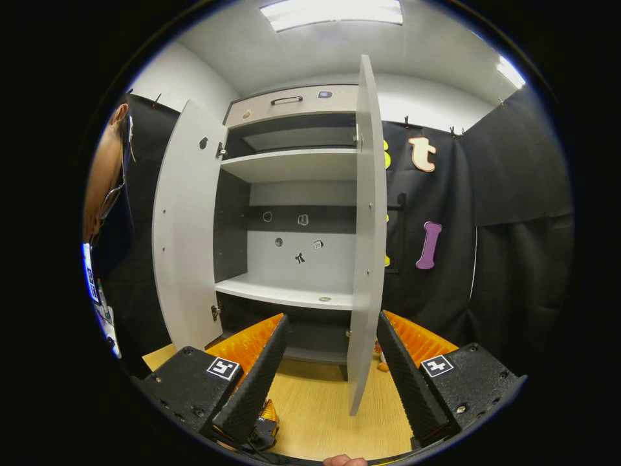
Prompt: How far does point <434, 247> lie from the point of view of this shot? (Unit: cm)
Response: 88.8

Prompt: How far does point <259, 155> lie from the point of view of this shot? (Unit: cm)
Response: 51.6

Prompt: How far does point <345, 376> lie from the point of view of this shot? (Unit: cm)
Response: 43.6

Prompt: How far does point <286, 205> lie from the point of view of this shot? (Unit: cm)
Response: 77.3

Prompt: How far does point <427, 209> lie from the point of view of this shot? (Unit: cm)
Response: 90.0

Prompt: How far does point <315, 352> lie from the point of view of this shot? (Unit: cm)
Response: 48.4

